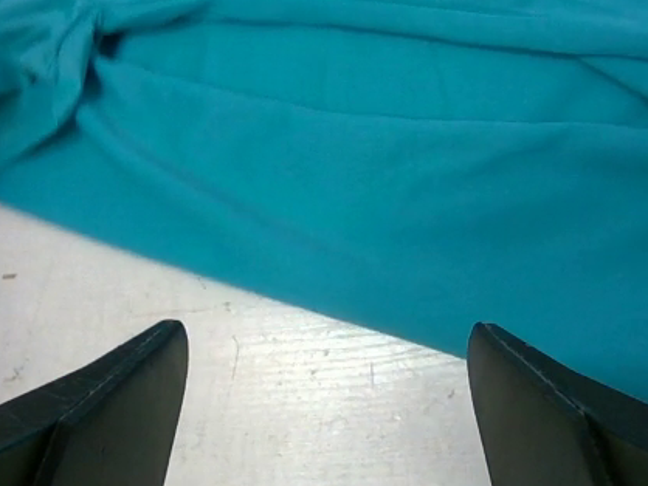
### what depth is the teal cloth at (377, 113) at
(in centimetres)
Along the camera's viewing axis, the teal cloth at (377, 113) is 29.1 centimetres out.

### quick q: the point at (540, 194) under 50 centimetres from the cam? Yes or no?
yes

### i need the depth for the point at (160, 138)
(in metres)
In camera coordinates, the point at (160, 138) has a depth of 0.330 metres.

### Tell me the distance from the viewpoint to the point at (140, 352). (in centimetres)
The point at (140, 352) is at a depth of 11.9 centimetres.

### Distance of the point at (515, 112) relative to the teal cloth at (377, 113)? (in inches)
The teal cloth at (377, 113) and the point at (515, 112) are 2.5 inches apart.

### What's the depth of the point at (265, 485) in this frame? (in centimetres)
From the viewpoint of this photo, the point at (265, 485) is 27.5 centimetres away.

